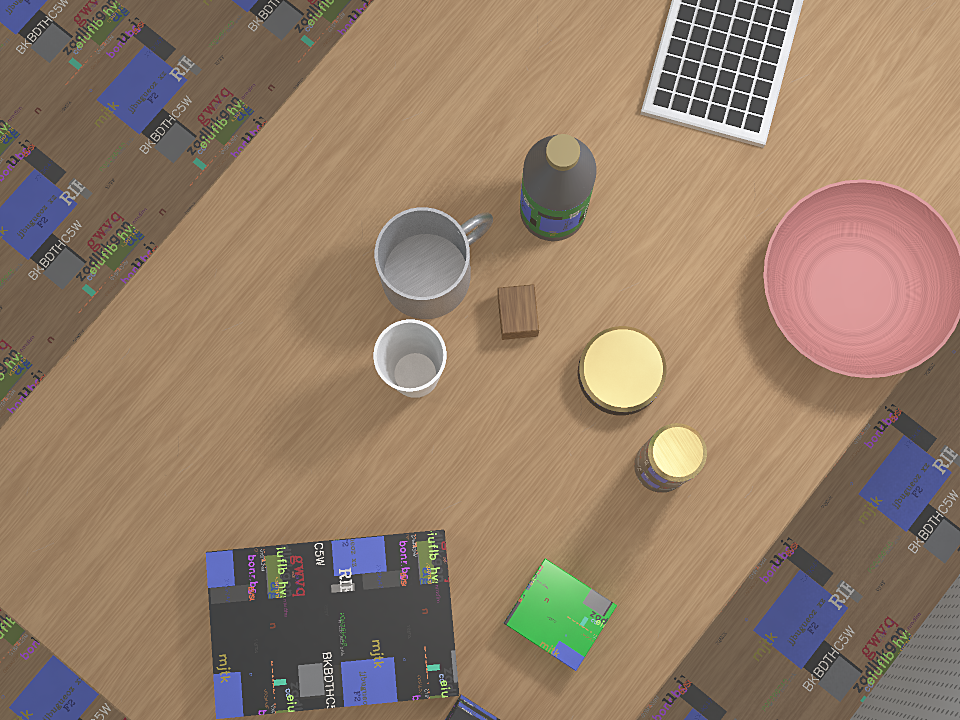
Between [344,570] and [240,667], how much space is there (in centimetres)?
13.3

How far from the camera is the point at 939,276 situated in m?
1.482

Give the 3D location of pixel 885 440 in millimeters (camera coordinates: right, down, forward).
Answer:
(609, 121, 2258)

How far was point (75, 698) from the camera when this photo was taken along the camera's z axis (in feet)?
7.211

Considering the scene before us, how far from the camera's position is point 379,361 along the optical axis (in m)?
1.401

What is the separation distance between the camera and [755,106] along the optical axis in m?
1.525

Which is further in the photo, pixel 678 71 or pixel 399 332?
pixel 678 71

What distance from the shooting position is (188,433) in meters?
1.488

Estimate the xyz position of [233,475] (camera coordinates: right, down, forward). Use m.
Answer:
(-0.243, 0.114, 1.481)

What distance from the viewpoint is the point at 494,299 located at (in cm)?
151.0

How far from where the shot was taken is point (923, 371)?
227.5 cm

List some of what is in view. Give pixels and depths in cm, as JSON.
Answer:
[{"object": "box", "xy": [560, 614], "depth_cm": 143.1}, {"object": "can", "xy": [621, 370], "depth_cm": 146.2}]

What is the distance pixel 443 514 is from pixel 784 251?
42.6 centimetres

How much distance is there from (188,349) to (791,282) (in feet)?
1.986

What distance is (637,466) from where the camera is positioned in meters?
1.449

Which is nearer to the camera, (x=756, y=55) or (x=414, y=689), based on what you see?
(x=414, y=689)

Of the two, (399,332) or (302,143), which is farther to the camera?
(302,143)

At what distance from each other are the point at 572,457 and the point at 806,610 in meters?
0.874
